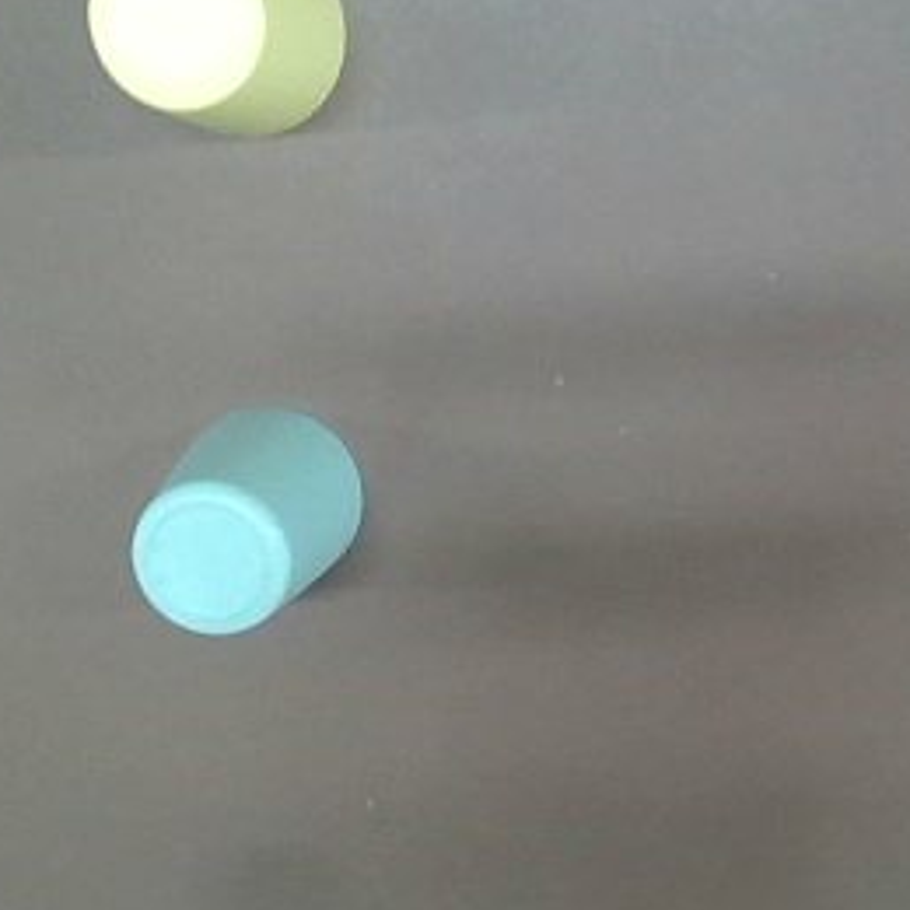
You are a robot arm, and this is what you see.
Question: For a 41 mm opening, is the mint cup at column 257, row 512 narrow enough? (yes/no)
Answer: no

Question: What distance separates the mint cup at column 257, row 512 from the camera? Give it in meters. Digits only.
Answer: 0.465

